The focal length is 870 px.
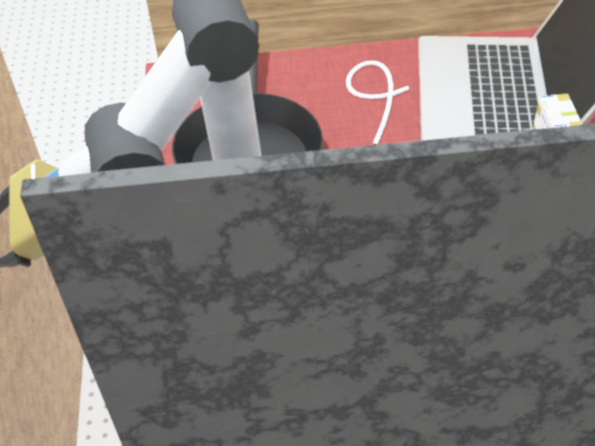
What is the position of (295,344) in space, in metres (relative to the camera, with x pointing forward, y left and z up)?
(0.934, 0.002, -0.130)

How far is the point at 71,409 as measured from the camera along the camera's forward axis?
178.7 cm

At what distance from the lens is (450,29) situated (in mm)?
1921

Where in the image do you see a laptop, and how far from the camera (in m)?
(522, 72), 1.513 m

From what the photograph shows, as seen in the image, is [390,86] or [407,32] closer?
[390,86]

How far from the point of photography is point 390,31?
6.266 feet

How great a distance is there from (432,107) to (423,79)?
7.5 cm

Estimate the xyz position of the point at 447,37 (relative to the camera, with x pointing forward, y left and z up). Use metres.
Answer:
(1.588, -0.276, 0.341)

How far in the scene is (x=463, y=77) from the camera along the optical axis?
4.954ft

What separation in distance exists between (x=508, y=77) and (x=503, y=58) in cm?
5.4

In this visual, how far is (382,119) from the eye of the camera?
146.4 centimetres

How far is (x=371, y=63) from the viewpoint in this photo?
5.112 ft

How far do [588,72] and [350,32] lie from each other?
0.679 m

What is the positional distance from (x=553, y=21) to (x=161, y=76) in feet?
2.899

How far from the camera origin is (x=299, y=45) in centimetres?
191.5

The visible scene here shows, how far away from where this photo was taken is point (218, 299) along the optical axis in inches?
33.98

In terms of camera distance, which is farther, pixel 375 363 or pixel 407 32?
pixel 407 32

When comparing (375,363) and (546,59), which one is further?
(546,59)
